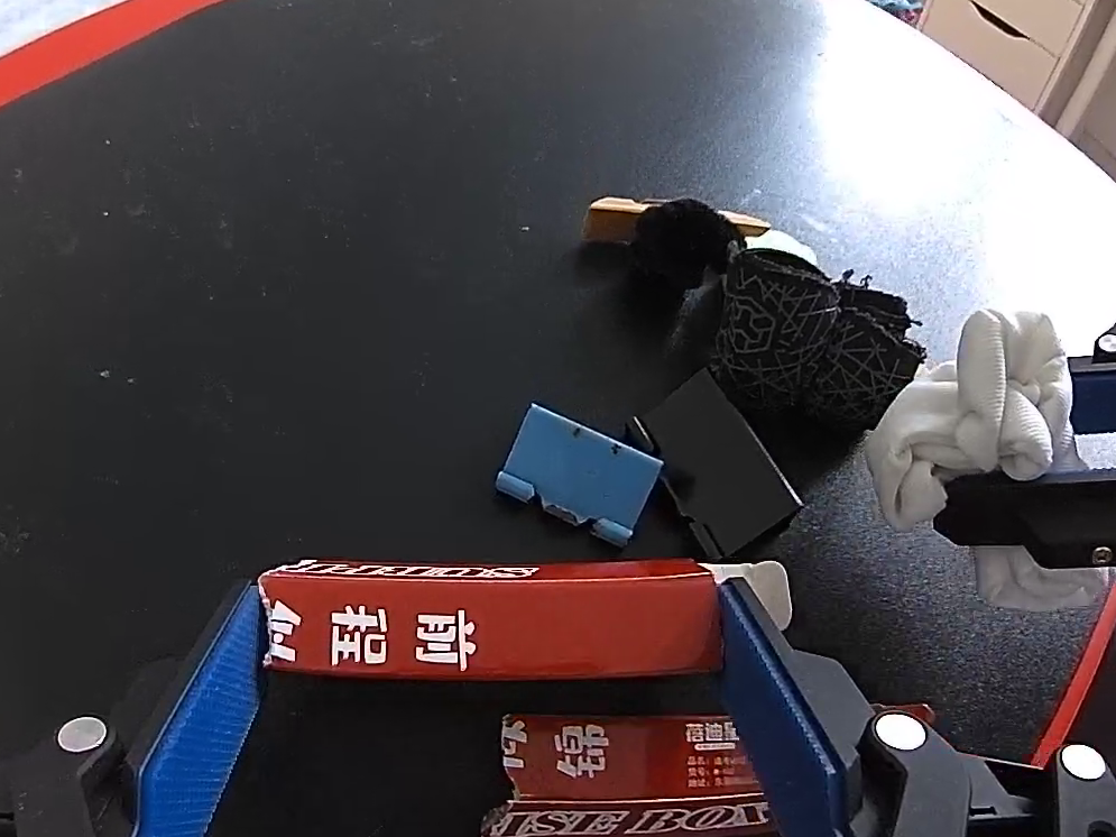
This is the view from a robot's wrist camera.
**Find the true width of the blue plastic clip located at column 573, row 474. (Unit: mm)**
21 mm.

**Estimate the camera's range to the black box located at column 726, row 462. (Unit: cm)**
14.7 cm.

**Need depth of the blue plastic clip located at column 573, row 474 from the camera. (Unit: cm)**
14.9 cm.

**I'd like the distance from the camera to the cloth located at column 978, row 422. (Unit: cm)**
10.6 cm.

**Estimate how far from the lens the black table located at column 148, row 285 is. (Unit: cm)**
18.5 cm.

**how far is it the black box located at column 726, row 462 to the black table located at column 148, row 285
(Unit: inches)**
6.6 in.

